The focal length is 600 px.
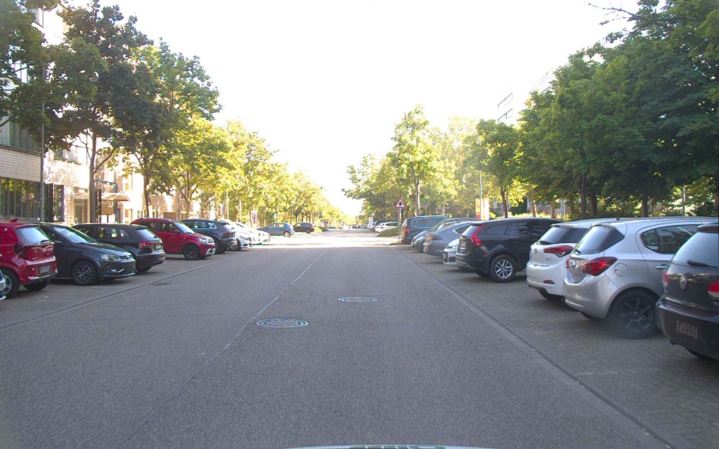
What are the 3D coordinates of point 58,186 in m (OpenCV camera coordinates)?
(-18.62, -1.98, 36.74)

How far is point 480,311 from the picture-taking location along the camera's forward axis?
1059 centimetres

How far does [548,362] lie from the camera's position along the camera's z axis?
6774 millimetres

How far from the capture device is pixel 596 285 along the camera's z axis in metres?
7.85

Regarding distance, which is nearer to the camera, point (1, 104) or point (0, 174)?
point (1, 104)

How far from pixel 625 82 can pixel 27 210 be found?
101 ft

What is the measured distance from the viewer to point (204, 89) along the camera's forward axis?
35651mm

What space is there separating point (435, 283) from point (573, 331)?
22.8 ft

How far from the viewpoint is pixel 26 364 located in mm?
6585

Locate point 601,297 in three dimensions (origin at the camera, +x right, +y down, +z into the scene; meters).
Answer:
(3.04, 0.94, 7.78)

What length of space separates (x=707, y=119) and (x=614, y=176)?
7.03m

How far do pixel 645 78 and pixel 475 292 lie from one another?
15312 mm

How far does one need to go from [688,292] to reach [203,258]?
74.0 feet

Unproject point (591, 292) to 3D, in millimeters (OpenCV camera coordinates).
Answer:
(2951, 888, 7909)

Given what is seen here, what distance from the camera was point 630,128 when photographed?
71.6 feet

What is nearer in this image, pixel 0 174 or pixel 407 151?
pixel 0 174

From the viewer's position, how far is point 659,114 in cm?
2332

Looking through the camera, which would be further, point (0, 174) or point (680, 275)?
point (0, 174)

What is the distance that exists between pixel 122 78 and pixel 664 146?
24352 millimetres

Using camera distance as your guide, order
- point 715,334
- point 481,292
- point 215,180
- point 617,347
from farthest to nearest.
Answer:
point 215,180, point 481,292, point 617,347, point 715,334

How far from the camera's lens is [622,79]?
2356 centimetres

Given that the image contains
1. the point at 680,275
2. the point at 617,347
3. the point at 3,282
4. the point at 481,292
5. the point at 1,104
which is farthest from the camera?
the point at 1,104

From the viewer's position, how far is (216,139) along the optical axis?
36.5 m
